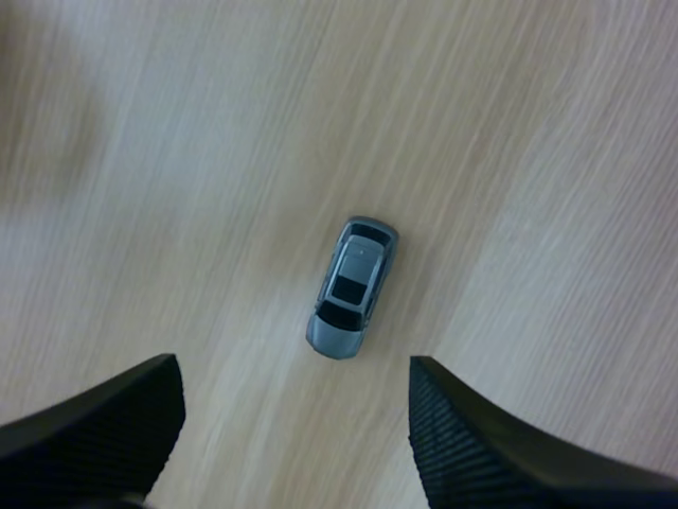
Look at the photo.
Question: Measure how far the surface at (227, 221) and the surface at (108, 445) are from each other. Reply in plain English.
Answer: Taking depth into account, the surface at (227, 221) and the surface at (108, 445) are 134 mm apart.

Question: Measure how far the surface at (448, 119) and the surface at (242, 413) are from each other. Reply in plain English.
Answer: Taking depth into account, the surface at (448, 119) and the surface at (242, 413) are 180 mm apart.

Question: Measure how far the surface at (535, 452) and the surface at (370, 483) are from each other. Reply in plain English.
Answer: Taking depth into account, the surface at (535, 452) and the surface at (370, 483) are 178 mm apart.

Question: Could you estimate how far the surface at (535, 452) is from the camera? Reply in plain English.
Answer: In this image, the depth of the surface at (535, 452) is roughly 64 mm.

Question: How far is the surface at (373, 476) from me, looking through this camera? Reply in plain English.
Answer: The depth at the surface at (373, 476) is 217 mm.

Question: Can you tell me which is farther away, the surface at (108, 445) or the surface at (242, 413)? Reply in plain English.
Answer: Between the surface at (108, 445) and the surface at (242, 413), the greater distance from the camera belongs to the surface at (242, 413).

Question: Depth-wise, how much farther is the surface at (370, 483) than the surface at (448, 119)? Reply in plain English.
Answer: The surface at (370, 483) is farther from the camera than the surface at (448, 119) by 29 mm.

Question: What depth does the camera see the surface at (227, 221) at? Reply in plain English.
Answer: The distance from the camera to the surface at (227, 221) is 202 mm.

